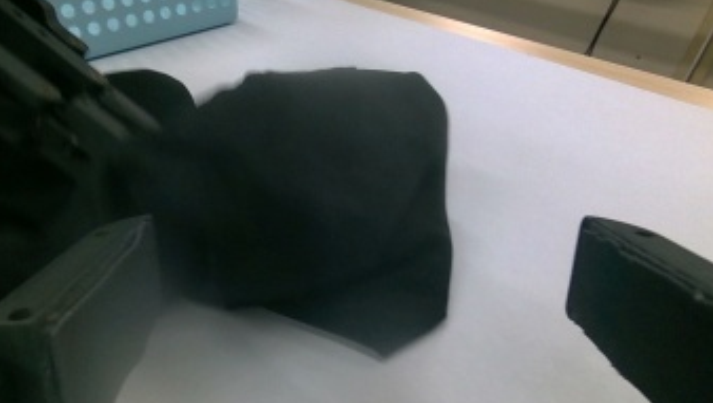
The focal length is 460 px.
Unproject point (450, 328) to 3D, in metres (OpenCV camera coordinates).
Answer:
(0.034, 0.047, 0.172)

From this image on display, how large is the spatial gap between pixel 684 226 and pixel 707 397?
189 mm

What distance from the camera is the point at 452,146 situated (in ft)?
0.889

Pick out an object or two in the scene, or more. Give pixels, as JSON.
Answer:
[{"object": "cloth", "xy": [319, 184]}]

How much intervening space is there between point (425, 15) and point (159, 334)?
480 millimetres

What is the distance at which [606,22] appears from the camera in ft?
4.254

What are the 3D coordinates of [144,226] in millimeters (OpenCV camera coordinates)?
(-40, 5, 83)

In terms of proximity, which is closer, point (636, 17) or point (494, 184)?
point (494, 184)

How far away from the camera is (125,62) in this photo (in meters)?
0.339

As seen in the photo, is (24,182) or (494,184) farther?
(494,184)

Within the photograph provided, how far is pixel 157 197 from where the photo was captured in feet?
0.473

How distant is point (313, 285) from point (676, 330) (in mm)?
112

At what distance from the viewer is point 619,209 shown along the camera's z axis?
0.235 m

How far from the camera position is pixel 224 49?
369 mm

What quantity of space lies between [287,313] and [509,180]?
14.2 centimetres

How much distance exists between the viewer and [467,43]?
0.407 meters

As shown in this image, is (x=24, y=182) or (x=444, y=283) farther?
(x=444, y=283)

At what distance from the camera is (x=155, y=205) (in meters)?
0.143
